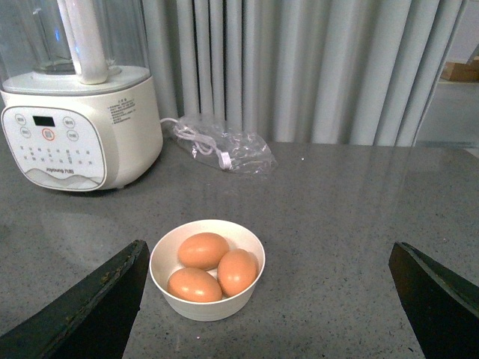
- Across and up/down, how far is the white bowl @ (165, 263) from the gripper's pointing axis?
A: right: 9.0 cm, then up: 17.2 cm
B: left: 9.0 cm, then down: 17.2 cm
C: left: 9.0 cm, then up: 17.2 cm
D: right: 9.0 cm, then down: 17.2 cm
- B
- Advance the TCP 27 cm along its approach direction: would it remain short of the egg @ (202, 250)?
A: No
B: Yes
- A
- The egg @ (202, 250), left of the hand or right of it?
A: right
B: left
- B
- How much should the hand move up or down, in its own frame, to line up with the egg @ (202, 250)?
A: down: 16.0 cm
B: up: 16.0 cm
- A
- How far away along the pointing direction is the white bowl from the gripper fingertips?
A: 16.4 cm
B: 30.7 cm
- A
